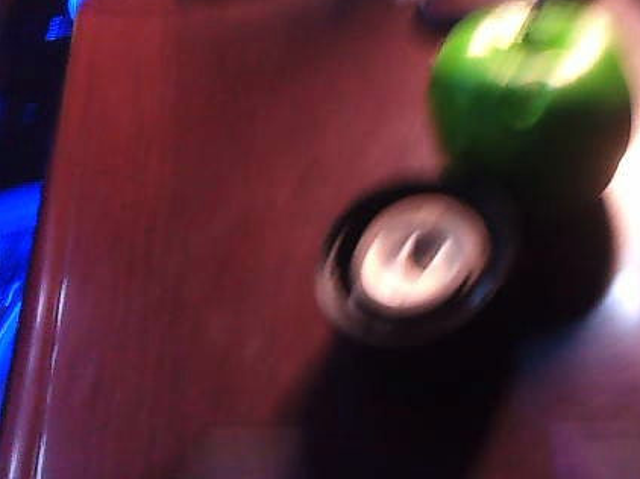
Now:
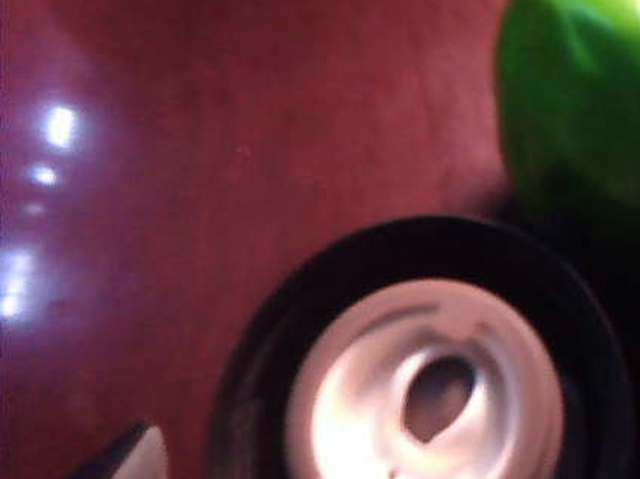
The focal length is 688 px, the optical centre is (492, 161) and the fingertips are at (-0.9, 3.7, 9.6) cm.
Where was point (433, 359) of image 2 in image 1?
[422, 235]
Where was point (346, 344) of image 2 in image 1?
[378, 231]
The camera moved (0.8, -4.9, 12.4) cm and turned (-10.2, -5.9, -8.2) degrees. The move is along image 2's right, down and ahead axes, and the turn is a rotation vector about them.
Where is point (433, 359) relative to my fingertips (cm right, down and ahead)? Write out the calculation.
Match in image 1: (422, 235)
Lens distortion: small
With the camera's turn undone = (422, 235) rotated by (10.2, 5.9, 8.2) degrees = (492, 107)
Shift in y = 107 - 359 = -252 px
Pixels from centre = 107 - 161 = -54 px
Depth = (focal length × move down - pixels from centre × move ahead) / shift = (688 × (-4.9) - (-54) × 12.4) / (-252) = (-3371.2 - (-669.6)) / (-252) = -2701.6 / (-252) = 10.7 cm
Right of the camera = (x - centre x) × depth / focal length = (433 - 492) × 10.7 / 688 = -0.9 cm
Down from the camera = (y - centre y) × depth / focal length = (359 - 161) × 10.7 / 688 = 3.1 cm
From the fingertips = (right, down, depth) - fingertips = (-0.9, 3.1, 10.7) - (-0.9, 3.7, 9.6) = (0.0, -0.6, 1.1) cm
If I closed now, would that point be between the fingertips? maybe
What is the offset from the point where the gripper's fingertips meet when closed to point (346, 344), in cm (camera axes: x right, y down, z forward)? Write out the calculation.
Match in image 1: (378, 231)
Lens distortion: small
With the camera's turn undone = (378, 231) rotated by (10.2, 5.9, 8.2) degrees = (450, 97)
Shift in y = 97 - 344 = -247 px
Pixels from centre = 97 - 161 = -64 px
Depth = (focal length × move down - pixels from centre × move ahead) / shift = (688 × (-4.9) - (-64) × 12.4) / (-247) = (-3371.2 - (-793.6)) / (-247) = -2577.6 / (-247) = 10.4 cm
Right of the camera = (x - centre x) × depth / focal length = (346 - 492) × 10.4 / 688 = -2.2 cm
Down from the camera = (y - centre y) × depth / focal length = (344 - 161) × 10.4 / 688 = 2.8 cm
From the fingertips = (right, down, depth) - fingertips = (-2.2, 2.8, 10.4) - (-0.9, 3.7, 9.6) = (-1.3, -0.9, 0.8) cm
If I closed now, would that point be between the fingertips? maybe
